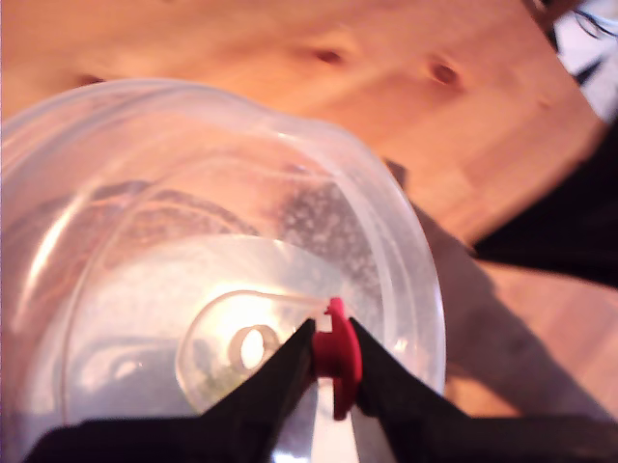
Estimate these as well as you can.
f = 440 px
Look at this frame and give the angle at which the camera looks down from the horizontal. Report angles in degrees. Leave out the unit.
63
